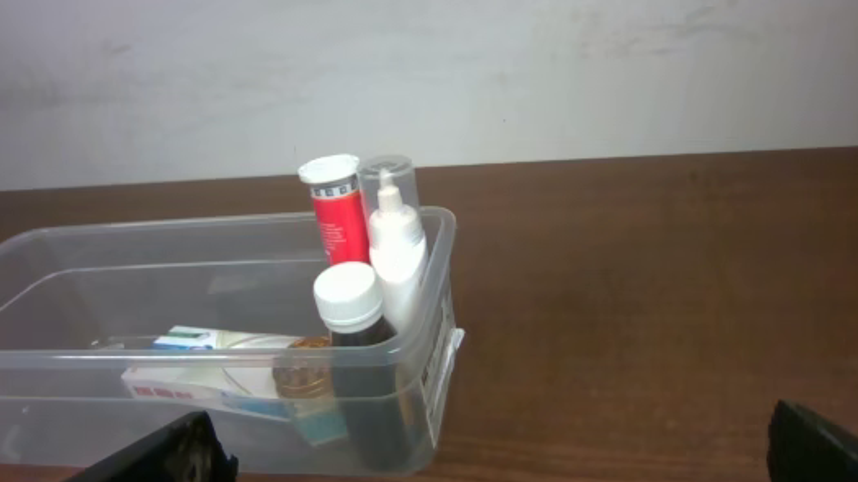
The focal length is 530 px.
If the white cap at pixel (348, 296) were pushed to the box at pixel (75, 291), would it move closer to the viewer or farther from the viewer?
Farther.
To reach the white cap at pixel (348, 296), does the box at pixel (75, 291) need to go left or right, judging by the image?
Right.
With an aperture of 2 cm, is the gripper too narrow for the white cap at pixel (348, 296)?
Yes.
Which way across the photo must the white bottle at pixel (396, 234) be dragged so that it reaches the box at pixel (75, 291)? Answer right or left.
Left.
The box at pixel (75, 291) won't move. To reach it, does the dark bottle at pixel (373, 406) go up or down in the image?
Up.
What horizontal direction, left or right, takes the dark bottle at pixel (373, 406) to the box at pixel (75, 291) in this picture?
Left.
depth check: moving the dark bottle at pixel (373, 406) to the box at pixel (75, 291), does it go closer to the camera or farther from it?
Farther.
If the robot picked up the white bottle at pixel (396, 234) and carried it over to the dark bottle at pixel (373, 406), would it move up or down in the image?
Down.
